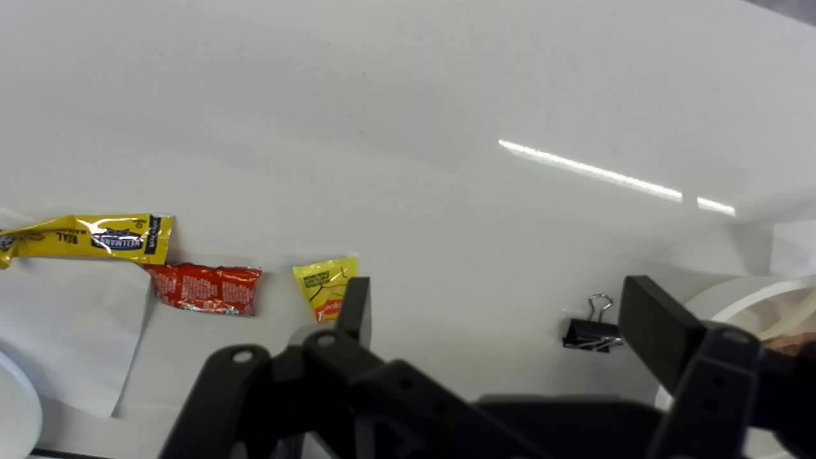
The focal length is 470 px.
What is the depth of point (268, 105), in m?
0.252
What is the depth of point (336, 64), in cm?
24.6
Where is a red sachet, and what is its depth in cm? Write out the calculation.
Location: (206, 288)
Endpoints: (152, 285), (255, 292)
Size in the image = sqrt((255 - 152)**2 + (292 - 285)**2) = 103 px
True size ~ 6.1 cm
Depth = focal length * true size / size in the image = 470 * 6.1 / 103 = 27.8 cm
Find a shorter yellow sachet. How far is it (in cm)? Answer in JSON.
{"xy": [324, 284], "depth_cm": 28.5}
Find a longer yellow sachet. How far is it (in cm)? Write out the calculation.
Location: (121, 239)
Endpoints: (86, 215), (87, 259)
Size in the image = sqrt((87 - 86)**2 + (259 - 215)**2) = 44 px
True size ~ 2.5 cm
Depth = focal length * true size / size in the image = 470 * 2.5 / 44 = 26.7 cm
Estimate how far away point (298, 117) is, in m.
0.255
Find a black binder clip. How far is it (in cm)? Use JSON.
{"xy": [592, 335], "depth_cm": 30.7}
